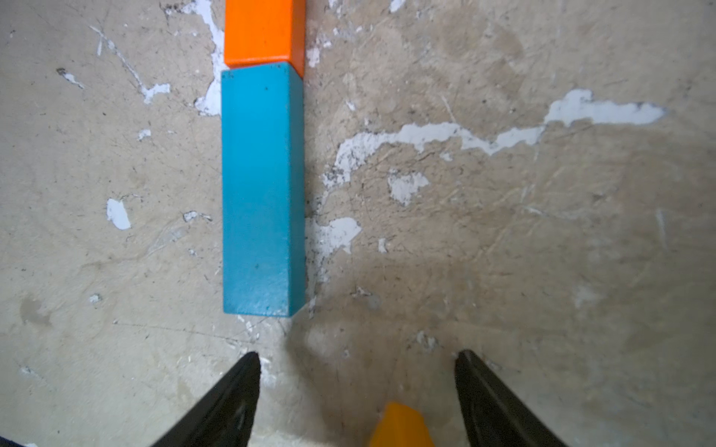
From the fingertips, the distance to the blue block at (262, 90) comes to 10 centimeters.
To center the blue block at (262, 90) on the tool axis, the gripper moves 4 centimeters left and 9 centimeters up.
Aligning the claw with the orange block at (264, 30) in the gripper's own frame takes 4 centimeters left and 11 centimeters up.
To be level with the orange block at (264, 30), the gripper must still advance 5 centimeters.
